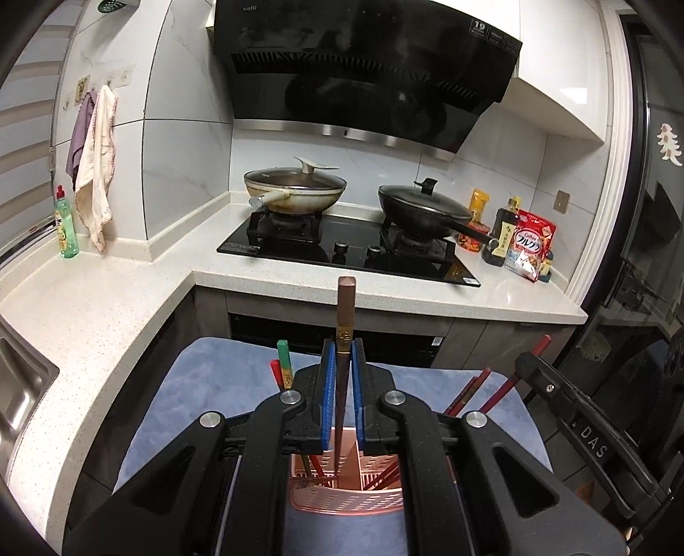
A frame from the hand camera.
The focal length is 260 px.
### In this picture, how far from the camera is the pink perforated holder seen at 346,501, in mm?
191 mm

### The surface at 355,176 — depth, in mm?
1029 mm

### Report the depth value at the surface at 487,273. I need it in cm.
82.3 cm

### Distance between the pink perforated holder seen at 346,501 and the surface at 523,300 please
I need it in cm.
77.5 cm

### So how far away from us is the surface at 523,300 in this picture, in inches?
27.3 in

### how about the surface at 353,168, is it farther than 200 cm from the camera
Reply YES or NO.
NO

